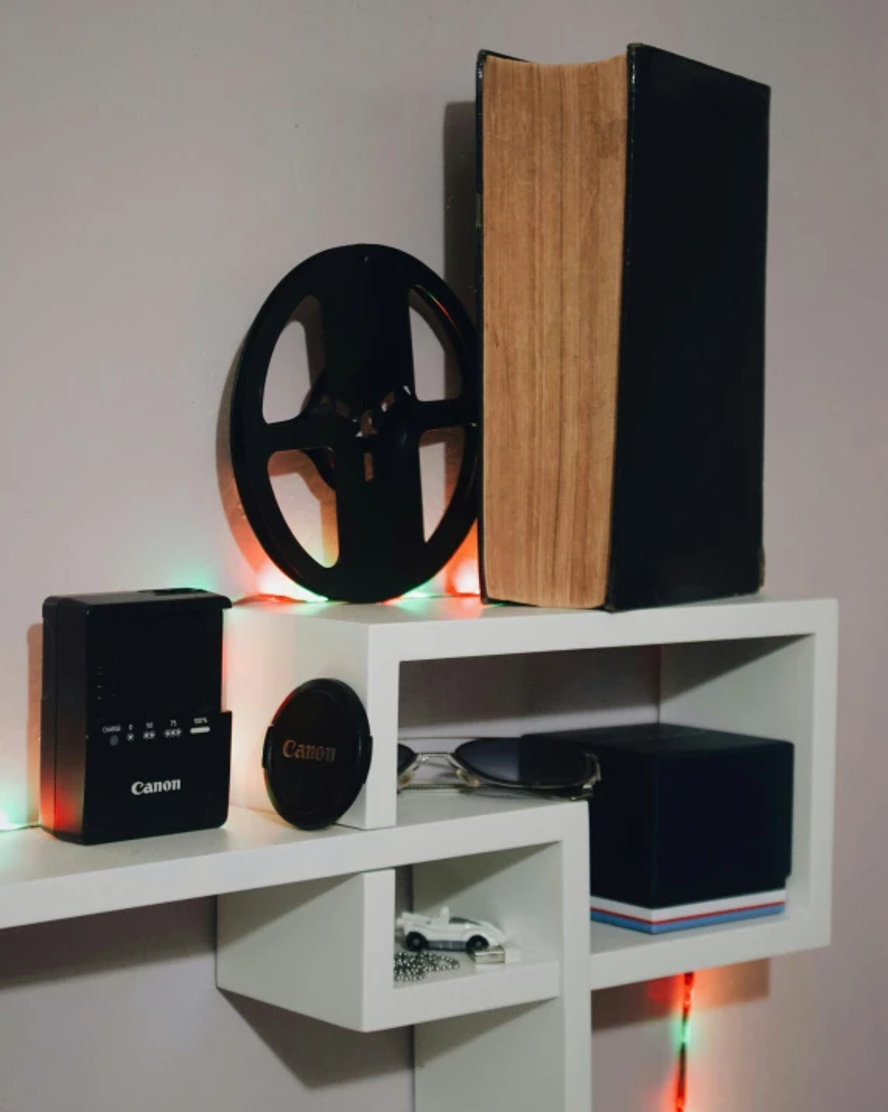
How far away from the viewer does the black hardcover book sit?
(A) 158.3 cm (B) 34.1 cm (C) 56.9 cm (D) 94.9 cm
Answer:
(D)
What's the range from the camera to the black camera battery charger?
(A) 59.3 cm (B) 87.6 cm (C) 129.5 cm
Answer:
(B)
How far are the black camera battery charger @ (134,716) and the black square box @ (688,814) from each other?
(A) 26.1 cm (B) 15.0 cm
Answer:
(A)
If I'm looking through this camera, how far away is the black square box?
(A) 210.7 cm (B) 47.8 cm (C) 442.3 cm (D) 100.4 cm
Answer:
(D)
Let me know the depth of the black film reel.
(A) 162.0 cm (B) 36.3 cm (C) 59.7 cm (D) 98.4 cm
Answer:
(D)
